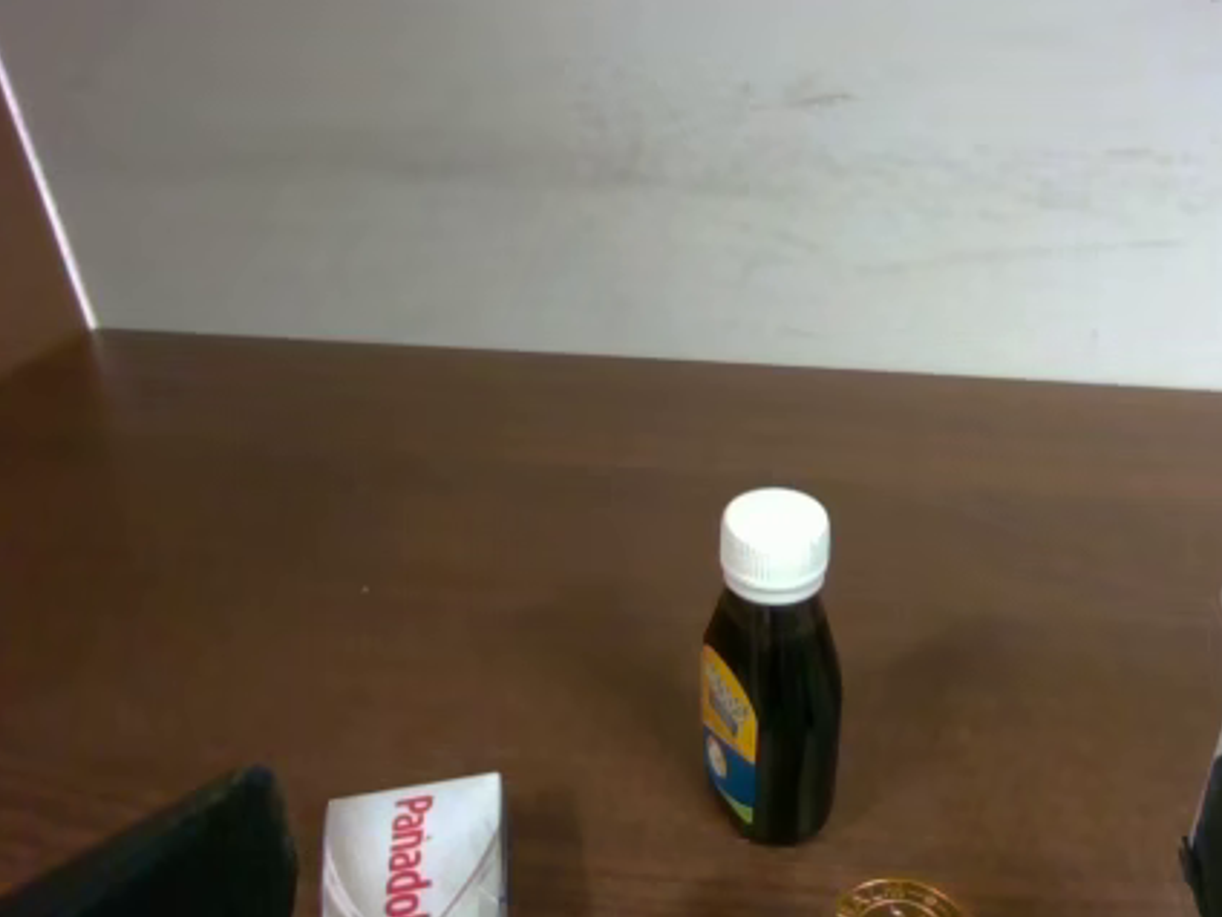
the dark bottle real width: 3.9 centimeters
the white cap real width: 2.9 centimeters
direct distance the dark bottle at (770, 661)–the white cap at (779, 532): 3.7 centimeters
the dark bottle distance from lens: 26.2 centimeters
